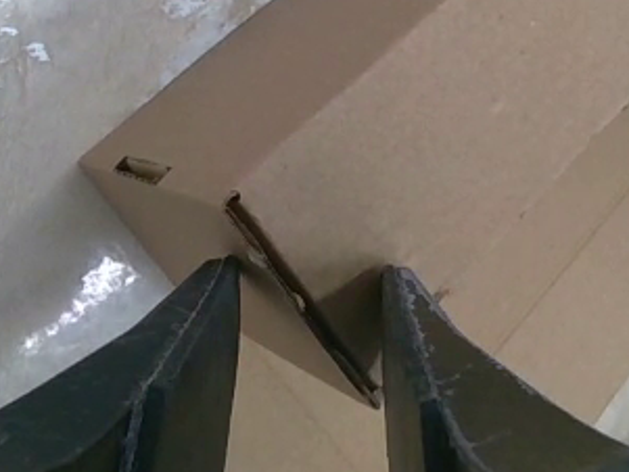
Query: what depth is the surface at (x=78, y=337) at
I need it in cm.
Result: Depth: 21.4 centimeters.
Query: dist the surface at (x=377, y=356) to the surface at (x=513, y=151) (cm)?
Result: Looks like 4.8 centimeters.
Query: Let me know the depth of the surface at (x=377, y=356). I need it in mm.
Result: About 150 millimeters from the camera.
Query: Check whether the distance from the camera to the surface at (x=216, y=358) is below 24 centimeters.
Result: yes
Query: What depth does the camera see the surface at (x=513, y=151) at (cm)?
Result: Depth: 15.9 centimeters.
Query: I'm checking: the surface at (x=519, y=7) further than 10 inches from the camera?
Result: no
